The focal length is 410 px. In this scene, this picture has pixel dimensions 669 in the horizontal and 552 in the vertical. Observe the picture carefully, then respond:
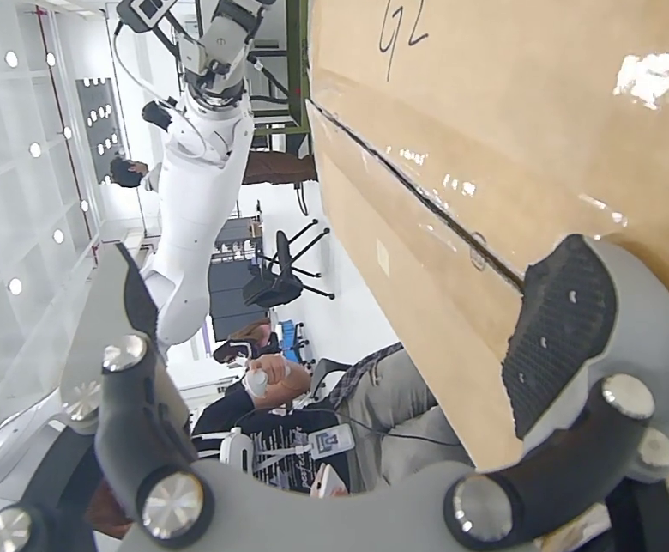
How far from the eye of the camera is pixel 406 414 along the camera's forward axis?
1.008 metres

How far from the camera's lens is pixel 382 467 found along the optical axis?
1002 mm

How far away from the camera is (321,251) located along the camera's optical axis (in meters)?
3.588

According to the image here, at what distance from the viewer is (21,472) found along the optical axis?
511mm

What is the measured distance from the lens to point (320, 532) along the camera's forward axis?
0.060 m

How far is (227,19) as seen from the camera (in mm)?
407

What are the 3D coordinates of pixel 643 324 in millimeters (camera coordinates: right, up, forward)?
(55, -9, 71)

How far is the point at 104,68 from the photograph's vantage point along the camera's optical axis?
5.834 meters

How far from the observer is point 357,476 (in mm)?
1047

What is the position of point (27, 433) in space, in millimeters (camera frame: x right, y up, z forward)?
(-395, -201, 538)

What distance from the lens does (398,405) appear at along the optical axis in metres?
1.013

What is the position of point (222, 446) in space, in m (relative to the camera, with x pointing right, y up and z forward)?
(-0.265, -0.392, 0.997)
